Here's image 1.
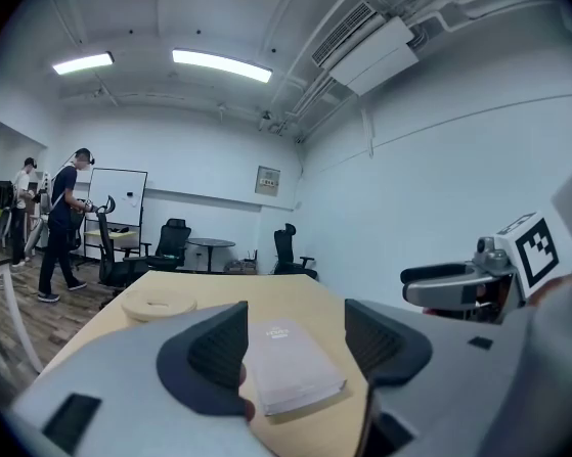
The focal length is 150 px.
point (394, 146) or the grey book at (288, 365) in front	The grey book at (288, 365).
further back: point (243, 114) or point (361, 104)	Point (243, 114).
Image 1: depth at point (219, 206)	267cm.
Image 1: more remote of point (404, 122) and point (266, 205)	Point (266, 205).
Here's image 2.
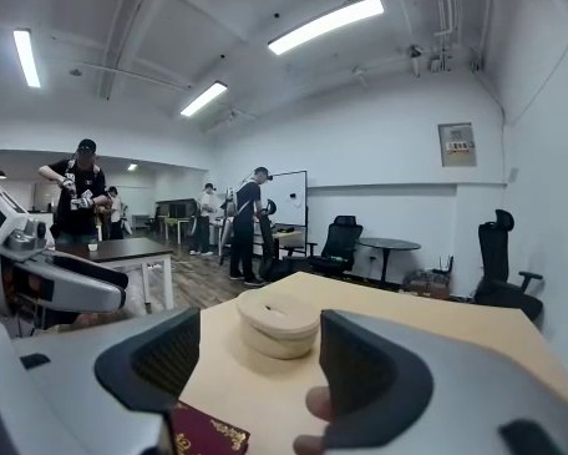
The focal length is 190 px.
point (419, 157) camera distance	208cm.
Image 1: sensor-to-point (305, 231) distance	273cm.
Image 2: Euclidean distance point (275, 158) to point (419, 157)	234cm.
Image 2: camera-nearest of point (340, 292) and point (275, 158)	Point (340, 292).
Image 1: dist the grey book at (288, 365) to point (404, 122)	203cm.
